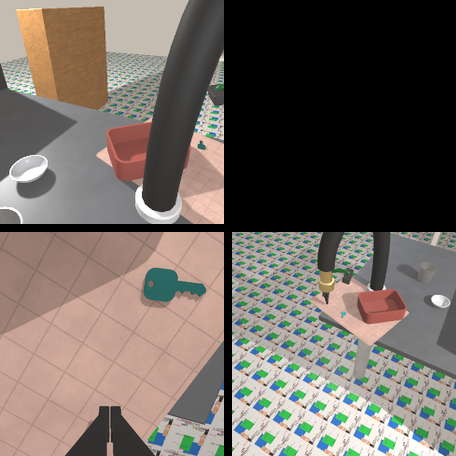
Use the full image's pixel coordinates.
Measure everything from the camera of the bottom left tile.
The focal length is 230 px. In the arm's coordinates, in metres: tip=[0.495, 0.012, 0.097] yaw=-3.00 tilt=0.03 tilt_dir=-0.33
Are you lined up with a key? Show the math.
Key: at (168, 285)
Going straight down, the gripper lands at: (110, 402)
Gap right in the picture ~ 0.037 m
Gap up in the picture ~ 0.084 m
Picture right, in the arm's axes = (cos(yaw), sin(yaw)) = (cos(-3.00), sin(-3.00)) = (-0.990, -0.141)
Picture up, in the arm's axes = (-sin(yaw), cos(yaw)) = (0.141, -0.990)
Move = gap right * picture right + gap up * picture up = 0.037 * (-0.990, -0.141) + 0.084 * (0.141, -0.990) = (-0.025, -0.088) m
New position = tip + move = (0.495, 0.012) + (-0.025, -0.088) = (0.470, -0.076) m
Length of the move = sqrt((-0.025)**2 + (-0.088)**2) = 0.091 m
Lined up (within 0.02 m)? 0.091 >= 0.02, so no
